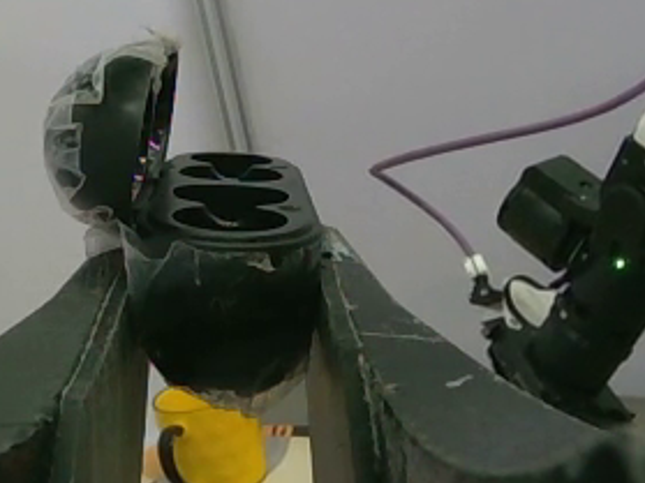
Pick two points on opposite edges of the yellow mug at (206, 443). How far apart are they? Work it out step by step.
True size ~ 9.1 cm
Endpoints: (157, 448), (261, 438)
Apparent size = sqrt((261 - 157)**2 + (448 - 438)**2) = 104 px
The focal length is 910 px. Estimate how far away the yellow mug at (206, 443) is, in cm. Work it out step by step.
Depth = focal length * true size / apparent size = 910 * 9.1 / 104 = 79.6 cm
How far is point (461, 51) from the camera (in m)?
0.90
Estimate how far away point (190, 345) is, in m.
0.12
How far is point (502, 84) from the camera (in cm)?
87.5
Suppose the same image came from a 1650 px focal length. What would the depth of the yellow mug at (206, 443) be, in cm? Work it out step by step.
Depth = focal length * true size / apparent size = 1650 * 9.1 / 104 = 144.4 cm
